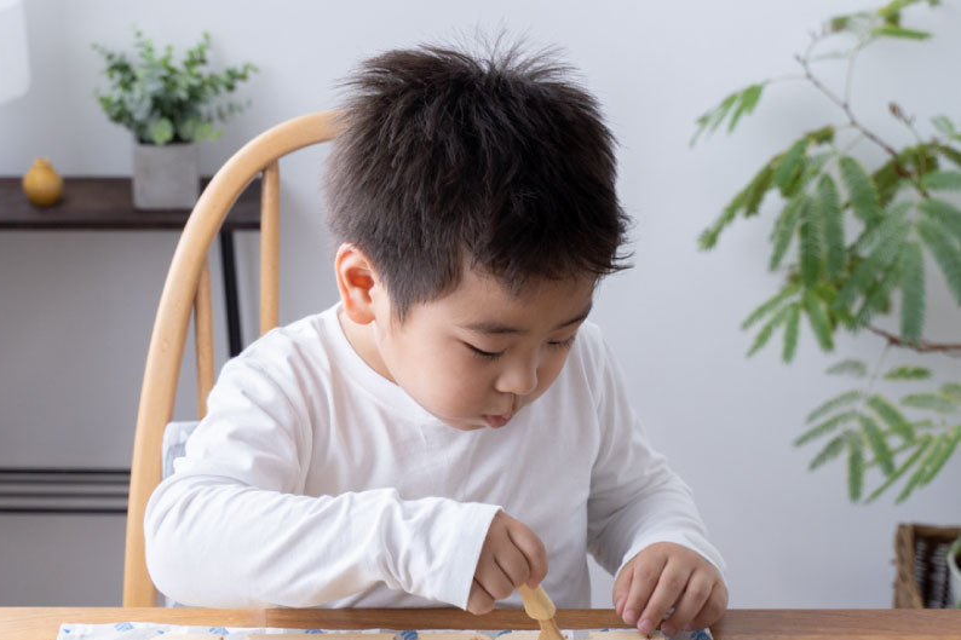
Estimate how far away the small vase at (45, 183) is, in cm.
194.8
